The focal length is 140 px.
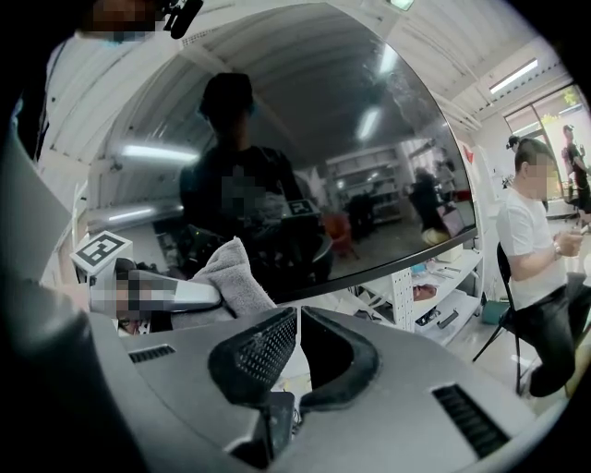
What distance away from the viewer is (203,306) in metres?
0.131

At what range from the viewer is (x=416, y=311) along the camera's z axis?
0.497 metres

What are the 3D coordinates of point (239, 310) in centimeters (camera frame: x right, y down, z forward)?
(-7.1, 8.8, 15.0)

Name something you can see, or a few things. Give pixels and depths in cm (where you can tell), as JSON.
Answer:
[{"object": "screen", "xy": [369, 139]}, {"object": "cloth", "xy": [235, 272], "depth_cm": 15.7}, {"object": "white shelf", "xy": [448, 288]}]

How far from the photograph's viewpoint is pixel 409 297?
485mm

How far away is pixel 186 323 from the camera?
117 millimetres

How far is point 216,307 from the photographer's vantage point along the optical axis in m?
0.144

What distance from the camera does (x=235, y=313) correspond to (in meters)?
0.152

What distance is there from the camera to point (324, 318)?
0.082 m

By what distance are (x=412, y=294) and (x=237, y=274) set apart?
0.687 metres

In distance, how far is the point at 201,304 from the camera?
12.8 cm

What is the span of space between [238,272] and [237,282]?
1.1 cm

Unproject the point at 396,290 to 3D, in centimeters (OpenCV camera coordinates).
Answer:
(39.0, 21.2, 47.7)
